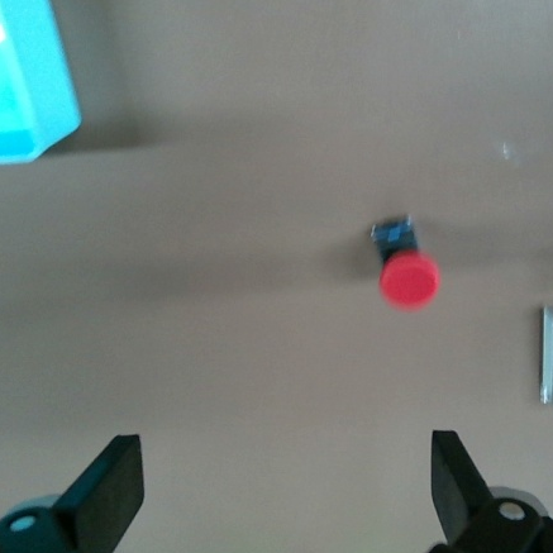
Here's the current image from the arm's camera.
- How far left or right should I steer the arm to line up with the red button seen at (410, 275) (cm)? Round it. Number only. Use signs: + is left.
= -7
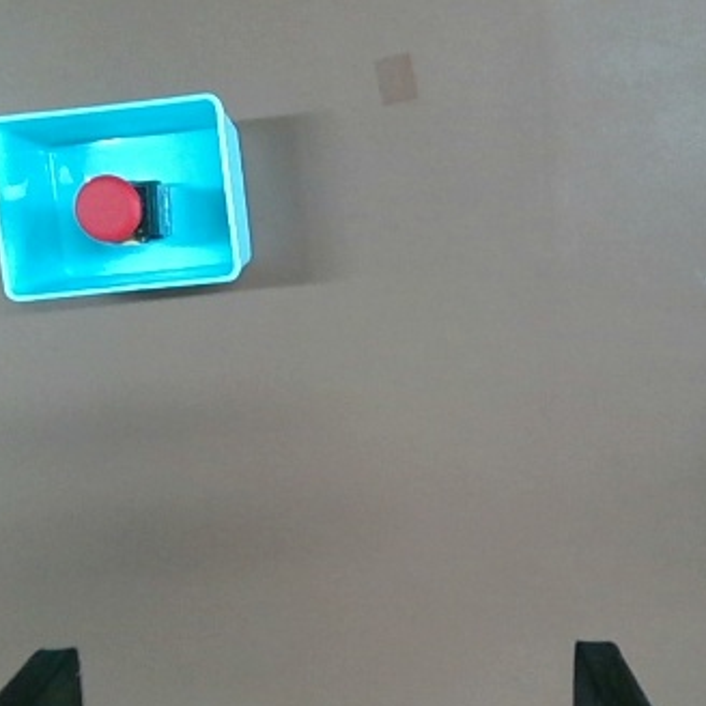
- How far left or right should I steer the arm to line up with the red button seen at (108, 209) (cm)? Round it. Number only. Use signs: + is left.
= 15
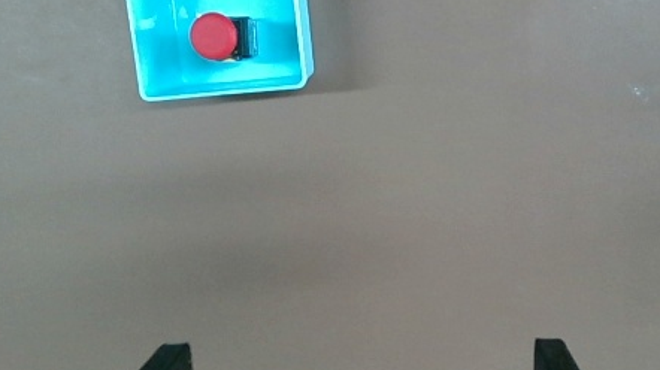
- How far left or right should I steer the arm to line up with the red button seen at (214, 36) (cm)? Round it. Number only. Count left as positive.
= 14
